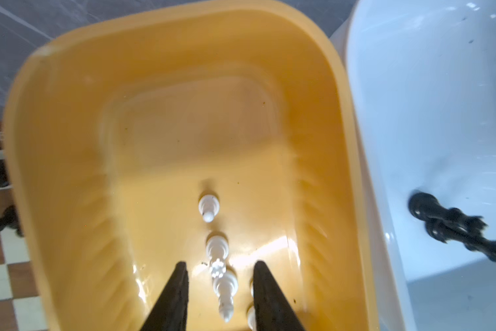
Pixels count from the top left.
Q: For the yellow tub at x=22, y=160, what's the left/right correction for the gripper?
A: My estimate is 9.4 cm to the left.
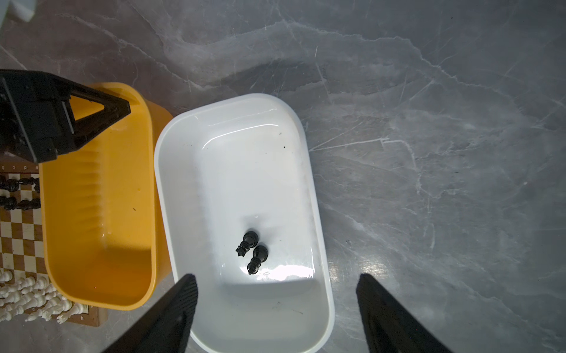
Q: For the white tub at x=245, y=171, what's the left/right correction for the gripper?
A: My estimate is 3.8 cm to the left.
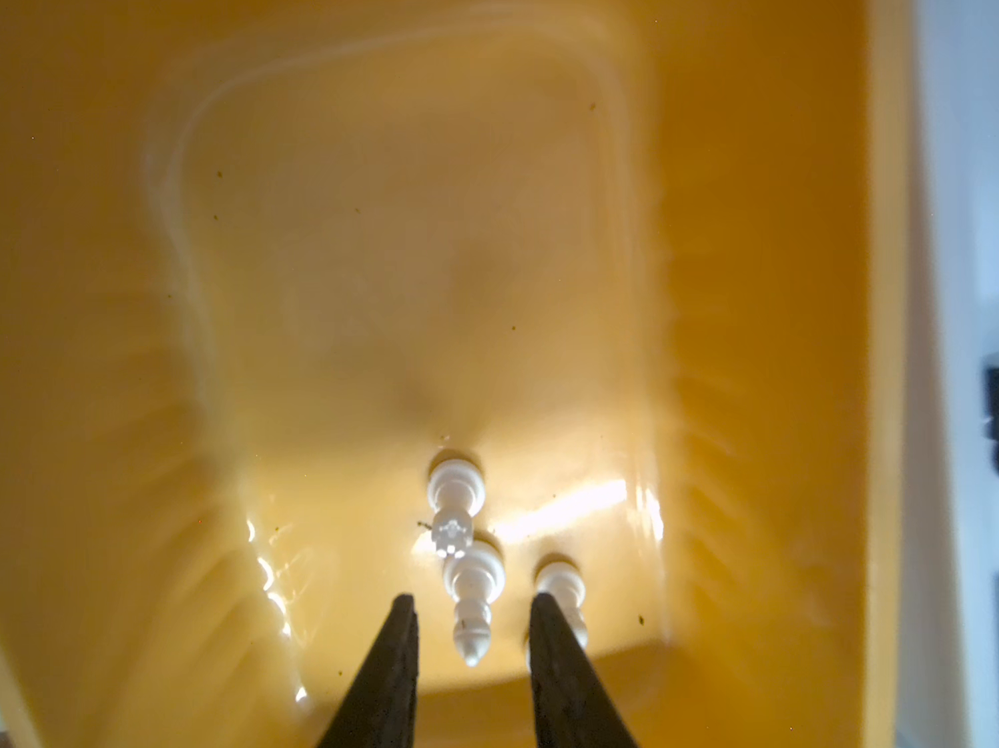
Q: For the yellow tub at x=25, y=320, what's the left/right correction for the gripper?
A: My estimate is 9.2 cm to the left.
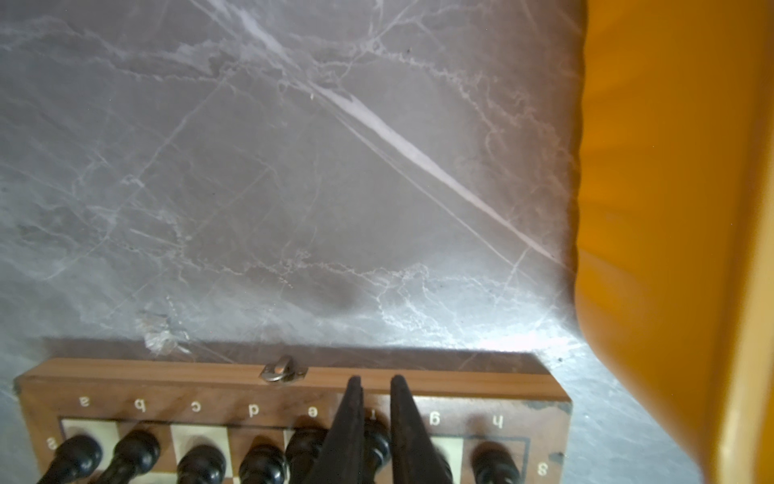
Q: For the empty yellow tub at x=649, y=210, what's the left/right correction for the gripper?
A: My estimate is 6.8 cm to the right.
